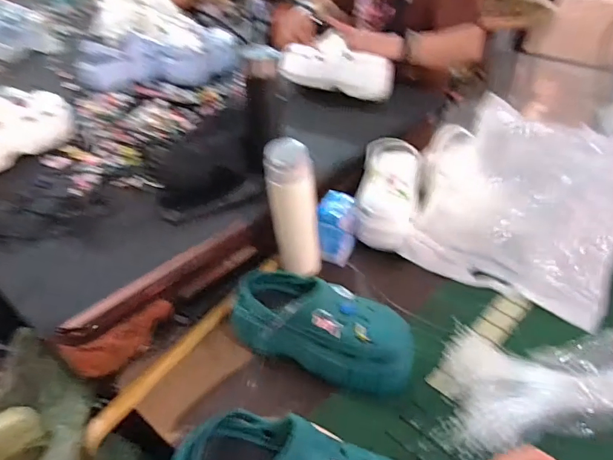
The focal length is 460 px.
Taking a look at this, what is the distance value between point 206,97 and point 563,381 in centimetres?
90.1

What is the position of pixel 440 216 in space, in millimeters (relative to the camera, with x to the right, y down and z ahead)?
(237, -22, 789)

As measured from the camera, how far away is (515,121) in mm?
822

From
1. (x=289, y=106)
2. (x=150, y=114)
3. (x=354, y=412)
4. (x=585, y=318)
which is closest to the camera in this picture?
(x=354, y=412)

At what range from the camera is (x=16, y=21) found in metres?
1.433

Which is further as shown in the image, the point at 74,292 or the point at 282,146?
the point at 74,292

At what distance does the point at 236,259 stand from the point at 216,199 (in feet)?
0.343

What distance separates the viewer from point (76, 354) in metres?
0.609

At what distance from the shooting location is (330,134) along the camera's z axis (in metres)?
1.186

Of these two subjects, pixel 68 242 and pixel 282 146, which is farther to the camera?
pixel 68 242

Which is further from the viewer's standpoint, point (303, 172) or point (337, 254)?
point (337, 254)

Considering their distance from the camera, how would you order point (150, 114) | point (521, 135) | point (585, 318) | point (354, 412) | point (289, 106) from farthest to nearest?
point (289, 106) → point (150, 114) → point (521, 135) → point (585, 318) → point (354, 412)

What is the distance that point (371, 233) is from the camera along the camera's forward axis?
0.808m

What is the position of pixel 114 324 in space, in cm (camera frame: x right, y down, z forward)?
(-26.3, 13.1, 63.5)

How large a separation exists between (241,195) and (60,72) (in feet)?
2.622

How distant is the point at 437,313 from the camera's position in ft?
2.574

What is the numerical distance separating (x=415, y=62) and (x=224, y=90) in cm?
46.5

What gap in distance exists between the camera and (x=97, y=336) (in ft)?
2.043

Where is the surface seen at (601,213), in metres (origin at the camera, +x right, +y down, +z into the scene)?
(0.491, -0.026, 0.735)

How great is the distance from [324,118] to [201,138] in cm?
45.0

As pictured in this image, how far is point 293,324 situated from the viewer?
0.560m

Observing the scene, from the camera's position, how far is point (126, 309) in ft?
2.106

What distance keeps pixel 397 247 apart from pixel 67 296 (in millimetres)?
555
